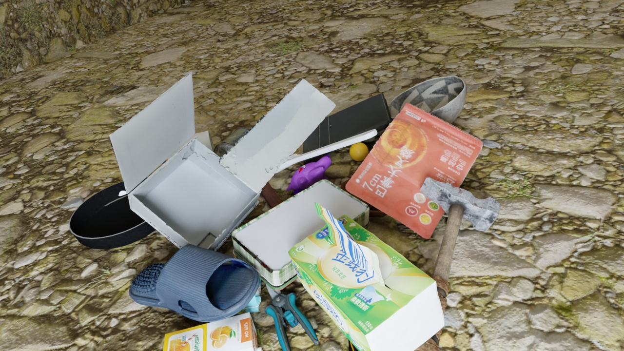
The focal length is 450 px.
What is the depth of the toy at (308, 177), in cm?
88.1
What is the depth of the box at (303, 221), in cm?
70.3
